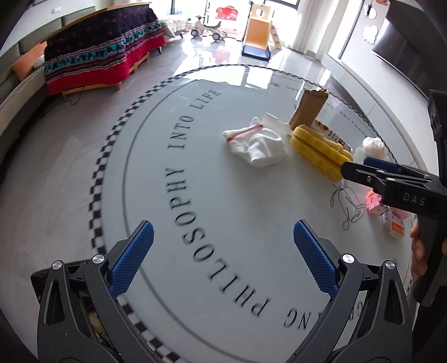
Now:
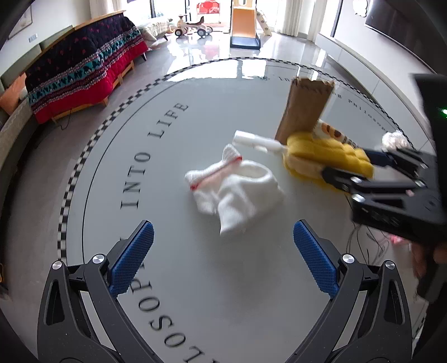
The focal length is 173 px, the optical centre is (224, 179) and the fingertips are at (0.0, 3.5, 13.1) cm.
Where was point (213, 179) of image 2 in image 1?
[244, 134]
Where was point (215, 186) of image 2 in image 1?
[246, 139]
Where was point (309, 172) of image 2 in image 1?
[305, 152]
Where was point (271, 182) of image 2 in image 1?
[280, 142]
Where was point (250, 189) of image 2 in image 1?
[269, 142]
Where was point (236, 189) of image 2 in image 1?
[261, 139]
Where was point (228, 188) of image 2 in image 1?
[256, 139]
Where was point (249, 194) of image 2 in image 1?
[268, 145]
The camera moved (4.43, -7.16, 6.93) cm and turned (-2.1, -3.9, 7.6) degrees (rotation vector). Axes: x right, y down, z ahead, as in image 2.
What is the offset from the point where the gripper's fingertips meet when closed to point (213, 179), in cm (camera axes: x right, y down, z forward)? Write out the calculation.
Match in image 1: (244, 134)
Lens distortion: small
With the camera's turn undone = (244, 134) rotated by (2.1, 3.9, -7.6) degrees = (250, 124)
Parallax in y = 124 − 179 = -55 px
Pixels from centre = 124 − 179 = -55 px
Depth = (focal length × move down − pixels from centre × move ahead) ÷ parallax = (173 × (-7.16) − (-55) × 6.93) ÷ (-55) = (-1238.68 − (-381.15)) ÷ (-55) = -857.53 ÷ (-55) = 15.6 cm
Right of the camera = (x − centre x) × depth ÷ focal length = (213 − 224) × 15.6 ÷ 173 = -1.0 cm
Down from the camera = (y − centre y) × depth ÷ focal length = (179 − 179) × 15.6 ÷ 173 = 0.0 cm
Offset = (right, down, depth) − fingertips = (-1.0, 0.0, 15.6) − (0.0, 3.5, 13.1) = (-1.0, -3.5, 2.5) cm
Would the fingertips close on that exact spot? no
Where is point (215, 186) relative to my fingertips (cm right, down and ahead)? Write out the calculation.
Match in image 1: (246, 139)
Lens distortion: small
With the camera's turn undone = (246, 139) rotated by (2.1, 3.9, -7.6) degrees = (252, 128)
Parallax in y = 128 − 186 = -58 px
Pixels from centre = 128 − 179 = -51 px
Depth = (focal length × move down − pixels from centre × move ahead) ÷ parallax = (173 × (-7.16) − (-51) × 6.93) ÷ (-58) = (-1238.68 − (-353.43)) ÷ (-58) = -885.25 ÷ (-58) = 15.3 cm
Right of the camera = (x − centre x) × depth ÷ focal length = (215 − 224) × 15.3 ÷ 173 = -0.8 cm
Down from the camera = (y − centre y) × depth ÷ focal length = (186 − 179) × 15.3 ÷ 173 = 0.6 cm
Offset = (right, down, depth) − fingertips = (-0.8, 0.6, 15.3) − (0.0, 3.5, 13.1) = (-0.8, -2.9, 2.2) cm
Would the fingertips close on that exact spot? no
